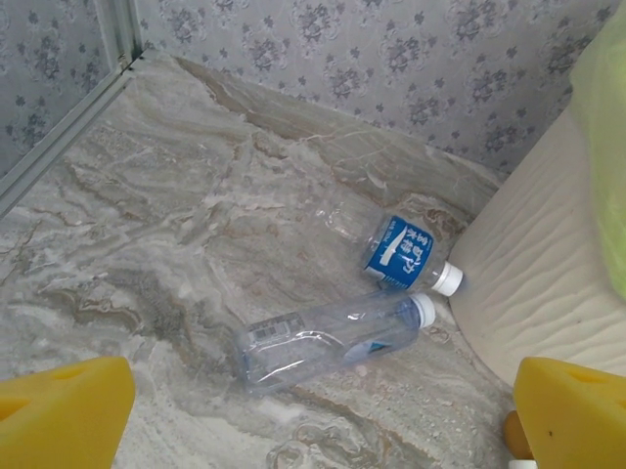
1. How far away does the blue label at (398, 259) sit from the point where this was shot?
about 35.9 cm
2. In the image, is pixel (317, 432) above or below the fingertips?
below
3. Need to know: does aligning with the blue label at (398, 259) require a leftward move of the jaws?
no
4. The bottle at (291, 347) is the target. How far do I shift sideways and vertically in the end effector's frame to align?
left by 2.3 cm and down by 13.3 cm
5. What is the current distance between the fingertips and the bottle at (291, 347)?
about 20.9 cm
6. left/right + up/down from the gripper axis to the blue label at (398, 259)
right by 7.1 cm and down by 10.3 cm
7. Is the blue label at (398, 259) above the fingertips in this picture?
yes
